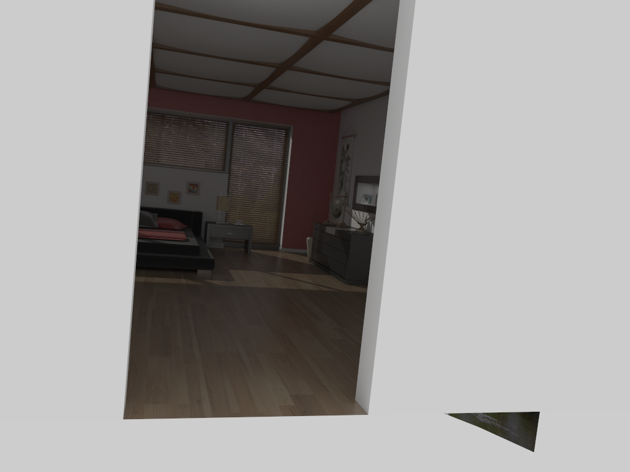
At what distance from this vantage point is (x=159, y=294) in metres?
5.07

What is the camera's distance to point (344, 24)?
4099 millimetres

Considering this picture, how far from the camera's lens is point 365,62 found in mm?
5070

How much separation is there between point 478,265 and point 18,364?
7.38ft

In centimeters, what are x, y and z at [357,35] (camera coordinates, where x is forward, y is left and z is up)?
(435, -34, 160)

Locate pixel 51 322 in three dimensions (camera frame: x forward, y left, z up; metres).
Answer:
(2.36, 1.14, -0.38)

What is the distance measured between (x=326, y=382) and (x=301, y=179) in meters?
6.20

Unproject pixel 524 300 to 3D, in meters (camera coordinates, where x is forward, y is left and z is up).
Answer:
(2.99, -1.15, -0.35)

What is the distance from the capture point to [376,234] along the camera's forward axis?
2.88 meters

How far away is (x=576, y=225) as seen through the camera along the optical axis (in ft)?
9.94

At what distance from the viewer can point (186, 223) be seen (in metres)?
8.44

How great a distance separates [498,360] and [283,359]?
1348mm

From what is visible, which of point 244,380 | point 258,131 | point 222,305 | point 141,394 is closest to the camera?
point 141,394

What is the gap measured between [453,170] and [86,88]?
1.77 meters

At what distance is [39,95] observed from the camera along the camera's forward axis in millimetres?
2247

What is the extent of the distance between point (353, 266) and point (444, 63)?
415 centimetres

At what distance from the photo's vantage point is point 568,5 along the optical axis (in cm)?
286

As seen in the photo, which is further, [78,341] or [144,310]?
[144,310]

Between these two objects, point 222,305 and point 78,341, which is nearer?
point 78,341

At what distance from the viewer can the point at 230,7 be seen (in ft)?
12.6

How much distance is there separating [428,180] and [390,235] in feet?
1.11

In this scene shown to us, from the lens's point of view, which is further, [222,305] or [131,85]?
[222,305]

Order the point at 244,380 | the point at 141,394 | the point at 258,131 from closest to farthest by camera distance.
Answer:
1. the point at 141,394
2. the point at 244,380
3. the point at 258,131
